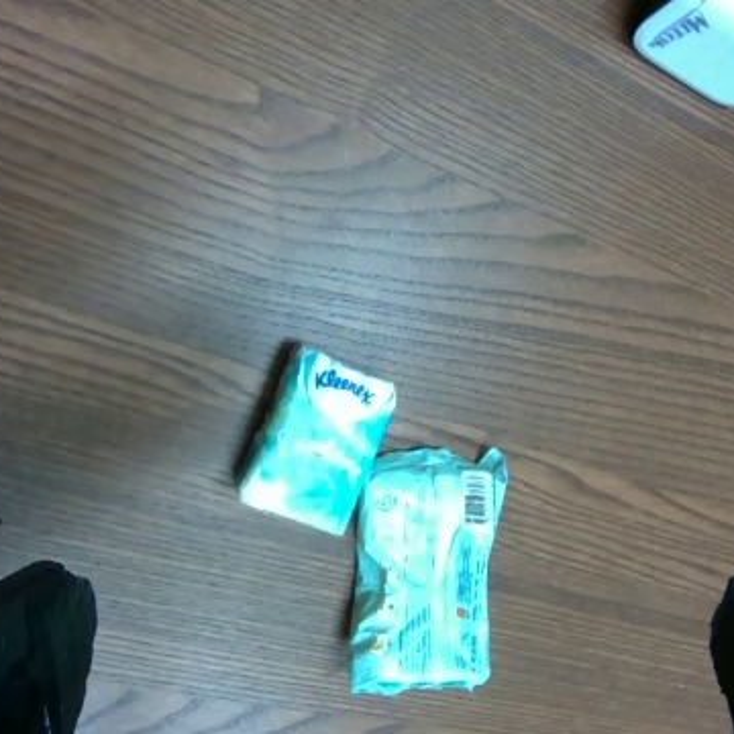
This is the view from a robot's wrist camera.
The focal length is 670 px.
Next: overall length of the packet at x=431, y=498. Use cm. A rough figure will do.

12cm

Verify: width of the packet at x=431, y=498 > 10cm?

no

The barcode at x=478, y=480 to the packet at x=431, y=498, how far? Use cm. A rough figure will do.

3cm

